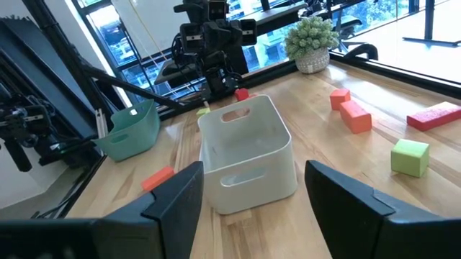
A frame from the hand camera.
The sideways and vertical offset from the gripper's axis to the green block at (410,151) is 19.4cm to the right and 6.1cm down.
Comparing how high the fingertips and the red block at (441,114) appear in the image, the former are lower.
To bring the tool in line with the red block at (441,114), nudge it right.
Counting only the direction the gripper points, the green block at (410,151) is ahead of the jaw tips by 14.7cm.
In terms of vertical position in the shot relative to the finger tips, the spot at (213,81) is further up.
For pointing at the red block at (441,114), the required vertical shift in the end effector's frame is down.
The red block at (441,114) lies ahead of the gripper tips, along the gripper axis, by 22.2cm.
